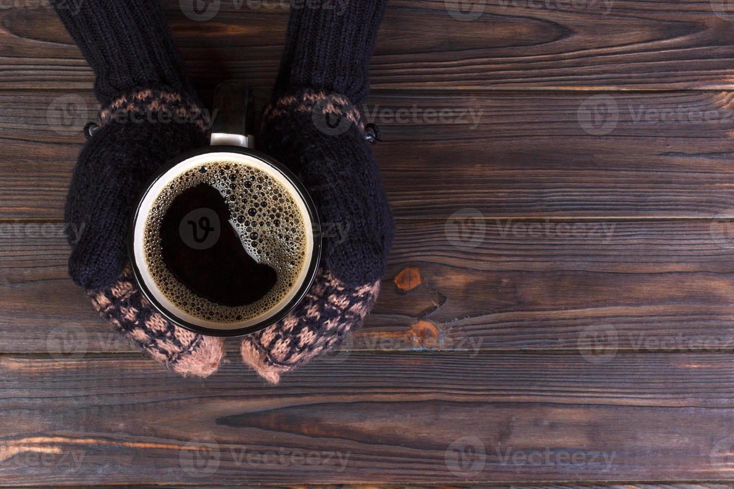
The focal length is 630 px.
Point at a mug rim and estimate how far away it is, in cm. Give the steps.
Location: (309, 270)
Edges: (127, 247), (319, 237)
Span in pixels = √((319 − 127)² + (247 − 237)²) = 192 px
True span ≈ 10.1 cm
Distance = focal length × true span ÷ span in pixels = 630 × 10.1 ÷ 192 = 33.1 cm
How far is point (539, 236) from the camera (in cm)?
45.7
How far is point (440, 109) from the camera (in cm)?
45.3
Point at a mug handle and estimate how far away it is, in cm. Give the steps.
Location: (231, 115)
Edges: (231, 144), (232, 80)
Span in pixels = √((232 − 231)² + (144 − 80)²) = 64 px
True span ≈ 3.4 cm
Distance = focal length × true span ÷ span in pixels = 630 × 3.4 ÷ 64 = 33.5 cm
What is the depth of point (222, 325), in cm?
34.0
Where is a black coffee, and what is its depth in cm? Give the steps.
Location: (225, 241)
Edges: (145, 241), (306, 241)
Span in pixels = 306 − 145 = 161 px
True span ≈ 8.9 cm
Distance = focal length × true span ÷ span in pixels = 630 × 8.9 ÷ 161 = 34.8 cm
